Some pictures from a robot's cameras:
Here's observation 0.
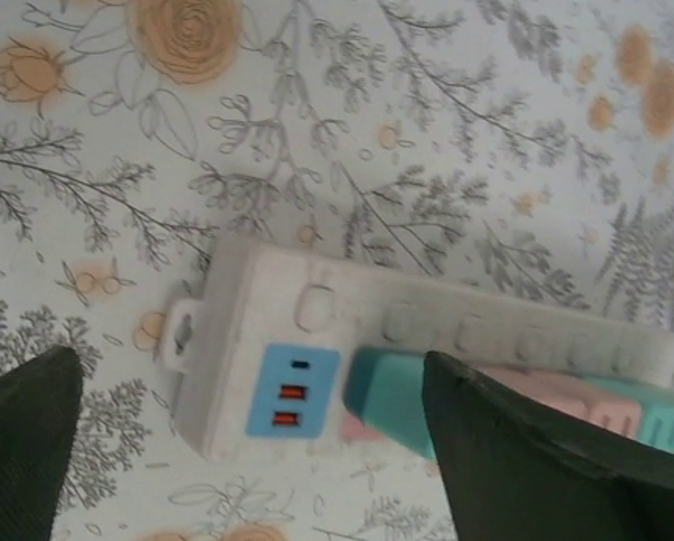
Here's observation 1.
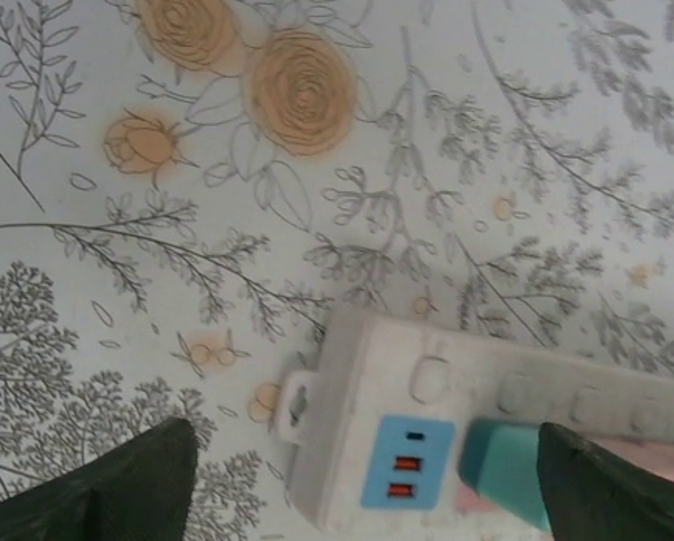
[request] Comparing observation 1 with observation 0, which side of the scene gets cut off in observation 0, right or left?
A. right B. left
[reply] B.
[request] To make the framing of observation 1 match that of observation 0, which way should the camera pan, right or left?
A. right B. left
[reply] A.
